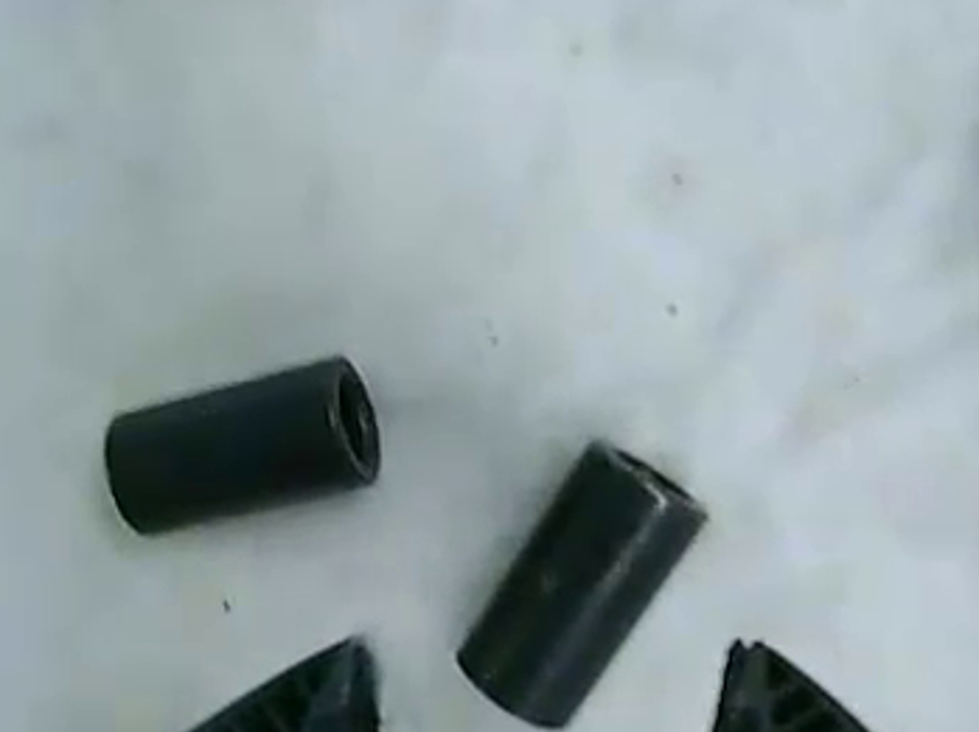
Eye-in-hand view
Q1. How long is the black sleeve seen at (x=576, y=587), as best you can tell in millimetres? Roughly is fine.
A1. 38

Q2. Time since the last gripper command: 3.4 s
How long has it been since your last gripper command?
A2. 3.4 seconds

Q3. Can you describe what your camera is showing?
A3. Two dark, hollow cylinders lie on a pale, slightly speckled surface, with the tips of two dark gripper fingers visible at the bottom edge.

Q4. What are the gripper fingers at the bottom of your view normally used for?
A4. They are normally used for grasping and holding objects.

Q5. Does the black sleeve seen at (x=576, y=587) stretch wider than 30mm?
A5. nope

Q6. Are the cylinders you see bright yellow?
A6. No, the cylinders are black.

